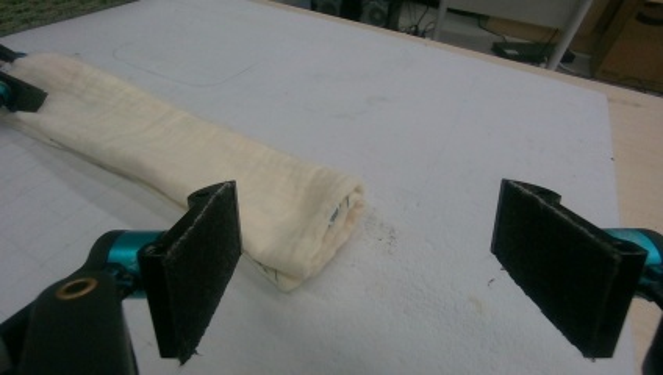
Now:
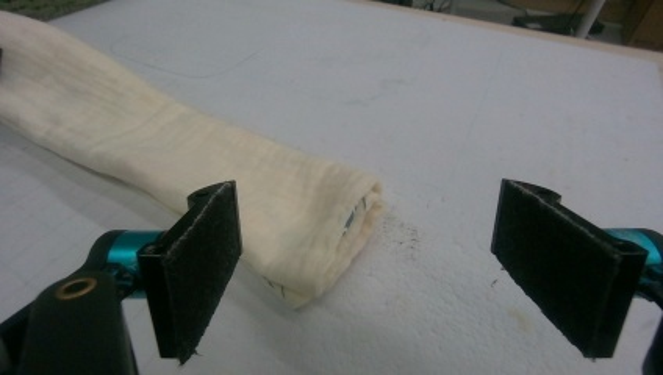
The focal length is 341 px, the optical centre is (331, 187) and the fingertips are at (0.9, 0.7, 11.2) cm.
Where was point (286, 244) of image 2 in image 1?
[279, 235]
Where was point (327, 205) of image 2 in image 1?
[315, 202]
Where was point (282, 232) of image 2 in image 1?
[275, 224]
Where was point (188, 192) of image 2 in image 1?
[191, 190]
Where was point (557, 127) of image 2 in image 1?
[519, 146]
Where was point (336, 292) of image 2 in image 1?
[323, 279]
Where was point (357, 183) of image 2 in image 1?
[342, 184]
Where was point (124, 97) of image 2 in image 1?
[132, 102]
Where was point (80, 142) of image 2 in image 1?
[94, 137]
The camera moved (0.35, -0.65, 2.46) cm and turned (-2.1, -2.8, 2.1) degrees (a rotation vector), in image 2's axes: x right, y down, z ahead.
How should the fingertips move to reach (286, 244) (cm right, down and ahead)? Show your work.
In image 1: (279, 235)
Lens distortion: small
Corrected for the turn = (279, 235) rotated by (2.1, 2.8, -2.1) degrees = (298, 224)
Parallax in y = 224 - 244 = -20 px
Pixels from centre = 224 - 187 = 37 px
Depth = (focal length * move down - pixels from centre * move ahead) / parallax = (341 * (-0.65) - 37 * 2.46) / (-20) = (-221.65 - 91.02) / (-20) = -312.67 / (-20) = 15.6 cm
Right of the camera = (x - centre x) * depth / focal length = (286 - 331) * 15.6 / 341 = -2.1 cm
Down from the camera = (y - centre y) * depth / focal length = (244 - 187) * 15.6 / 341 = 2.6 cm
From the fingertips = (right, down, depth) - fingertips = (-2.1, 2.6, 15.6) - (0.9, 0.7, 11.2) = (-3.0, 1.9, 4.4) cm
Between the fingers? no
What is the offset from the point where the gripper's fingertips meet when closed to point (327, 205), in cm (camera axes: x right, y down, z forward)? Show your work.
In image 1: (315, 202)
Lens distortion: small
Corrected for the turn = (315, 202) rotated by (2.1, 2.8, -2.1) degrees = (332, 190)
Parallax in y = 190 - 205 = -15 px
Pixels from centre = 190 - 187 = 3 px
Depth = (focal length * move down - pixels from centre * move ahead) / parallax = (341 * (-0.65) - 3 * 2.46) / (-15) = (-221.65 - 7.38) / (-15) = -229.03 / (-15) = 15.3 cm
Right of the camera = (x - centre x) * depth / focal length = (327 - 331) * 15.3 / 341 = -0.2 cm
Down from the camera = (y - centre y) * depth / focal length = (205 - 187) * 15.3 / 341 = 0.8 cm
From the fingertips = (right, down, depth) - fingertips = (-0.2, 0.8, 15.3) - (0.9, 0.7, 11.2) = (-1.1, 0.1, 4.1) cm
Between the fingers? no
